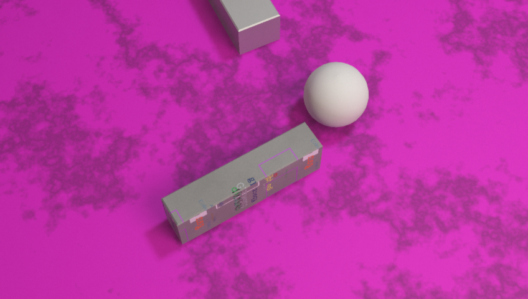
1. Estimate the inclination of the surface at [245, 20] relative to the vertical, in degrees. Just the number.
90
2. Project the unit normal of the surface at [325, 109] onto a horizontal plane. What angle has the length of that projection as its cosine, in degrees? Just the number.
25
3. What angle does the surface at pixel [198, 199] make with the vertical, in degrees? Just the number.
90
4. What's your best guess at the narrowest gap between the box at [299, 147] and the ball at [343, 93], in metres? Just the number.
0.012
